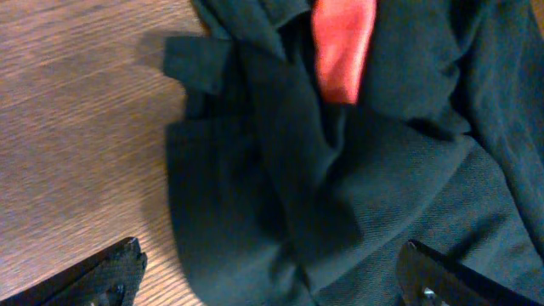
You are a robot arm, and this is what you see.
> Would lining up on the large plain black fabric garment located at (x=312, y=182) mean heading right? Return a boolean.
true
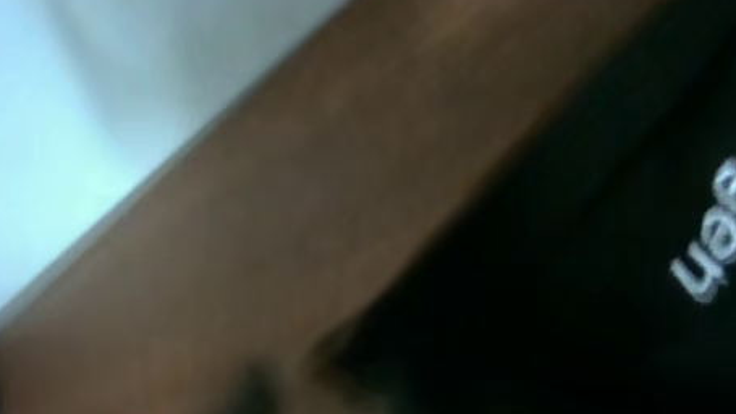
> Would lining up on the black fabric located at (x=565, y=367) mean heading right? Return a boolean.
true
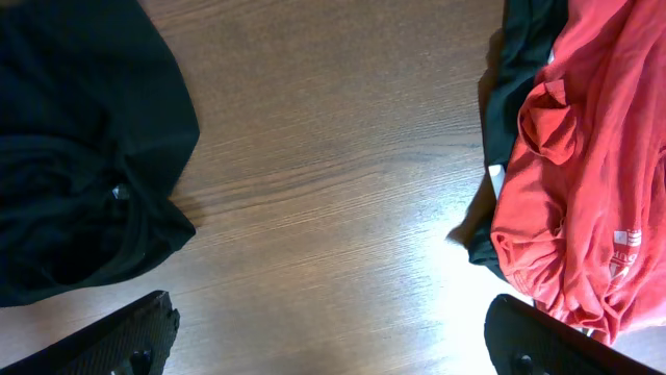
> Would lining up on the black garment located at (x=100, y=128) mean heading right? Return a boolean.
false
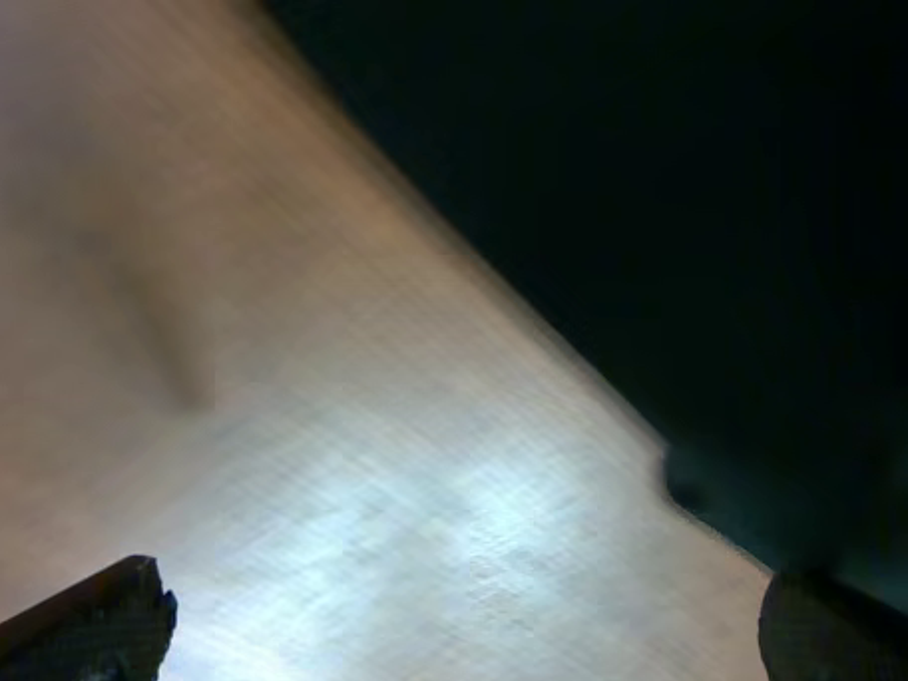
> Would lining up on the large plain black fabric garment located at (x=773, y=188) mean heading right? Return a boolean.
true
